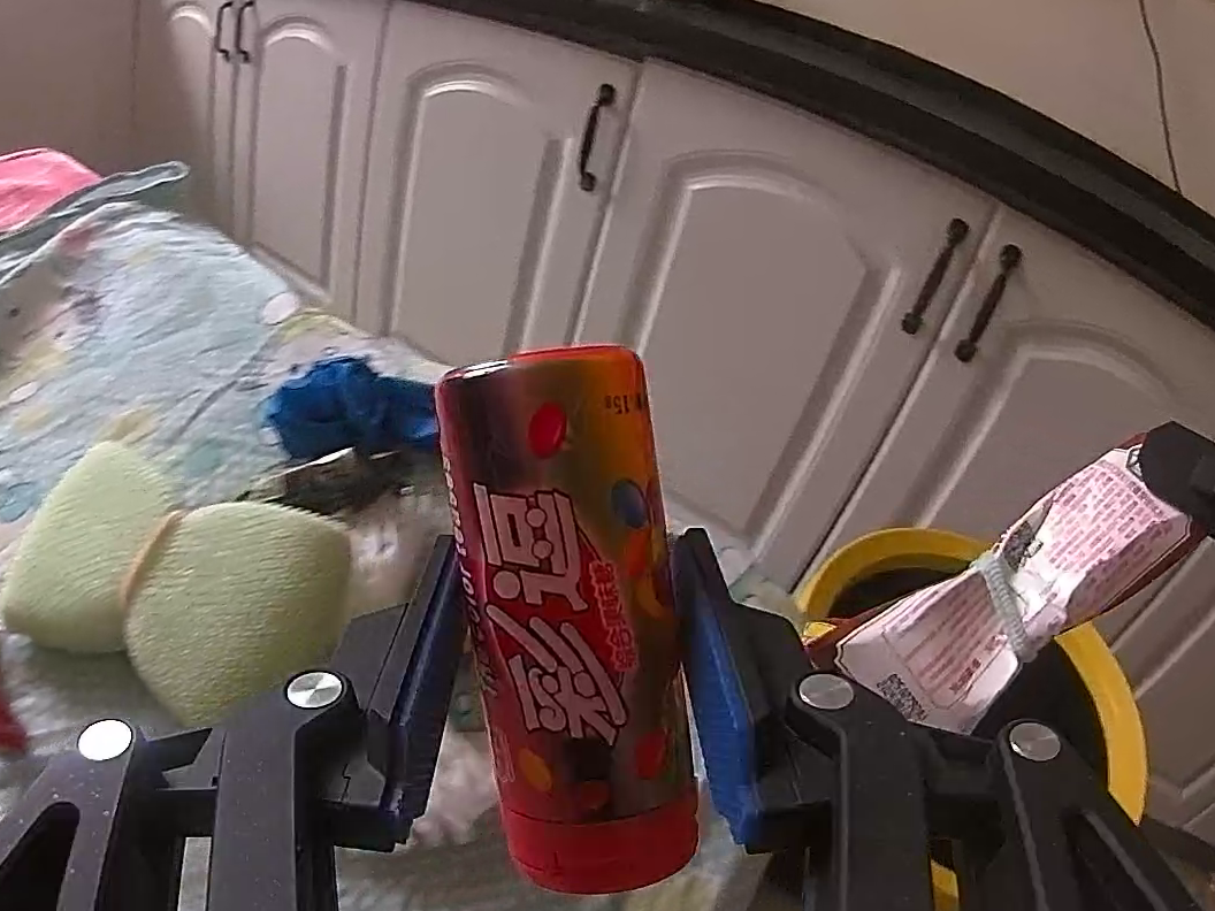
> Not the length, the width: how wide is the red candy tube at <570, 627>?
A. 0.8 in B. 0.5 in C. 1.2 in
C
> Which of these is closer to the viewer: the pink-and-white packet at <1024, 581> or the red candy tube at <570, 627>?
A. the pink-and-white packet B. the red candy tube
B
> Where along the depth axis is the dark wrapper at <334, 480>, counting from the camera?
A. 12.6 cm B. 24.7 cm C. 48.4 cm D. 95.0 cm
B
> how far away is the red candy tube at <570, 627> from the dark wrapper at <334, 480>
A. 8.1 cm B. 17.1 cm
B
